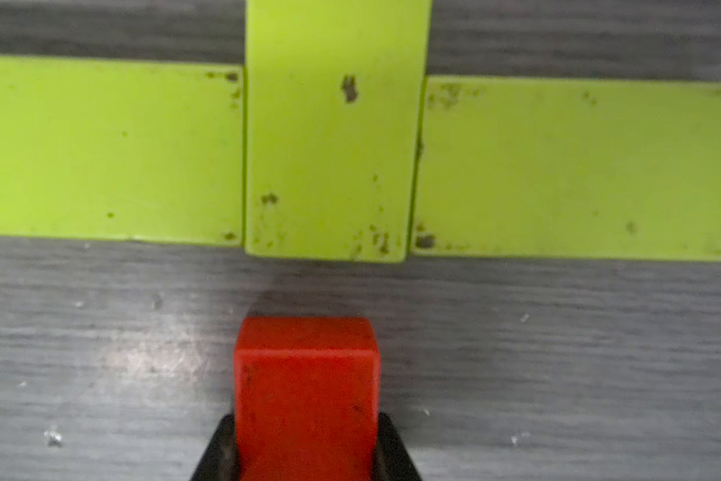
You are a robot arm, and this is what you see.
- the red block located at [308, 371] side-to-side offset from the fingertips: Left by 0.1 cm
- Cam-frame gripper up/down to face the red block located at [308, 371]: Up
